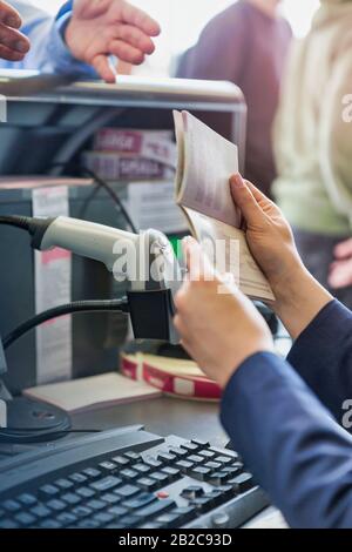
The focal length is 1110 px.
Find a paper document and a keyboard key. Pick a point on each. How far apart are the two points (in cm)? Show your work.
Paper document: pixel (214, 201), depth: about 94.0 cm
Keyboard key: pixel (155, 509), depth: about 83.1 cm
Gap across the image: about 24.3 cm
Depth gap = 94.0 - 83.1 = 10.9 cm
Straight-line distance = sqrt(gap across the image^2 + depth gap^2) = sqrt(24.3^2 + 10.9^2) = 26.6 cm
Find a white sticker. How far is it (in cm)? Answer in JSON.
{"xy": [52, 293], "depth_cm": 116.0}
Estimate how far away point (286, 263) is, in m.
1.008
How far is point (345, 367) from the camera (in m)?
0.967
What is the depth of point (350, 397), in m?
0.972
